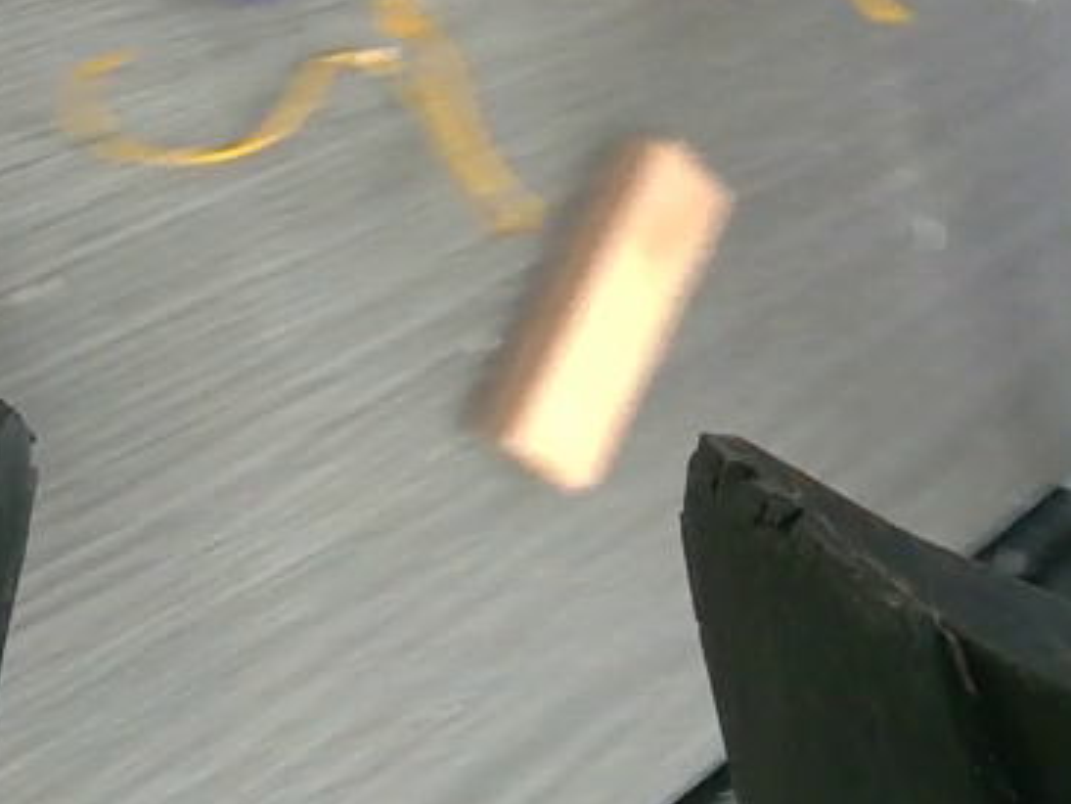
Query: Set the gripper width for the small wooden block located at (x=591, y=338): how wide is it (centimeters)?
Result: I'd put it at 3.0 centimeters.
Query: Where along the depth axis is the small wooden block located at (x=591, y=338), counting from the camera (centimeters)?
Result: Roughly 26.4 centimeters from the viewpoint.
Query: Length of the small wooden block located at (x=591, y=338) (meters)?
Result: around 0.078 meters
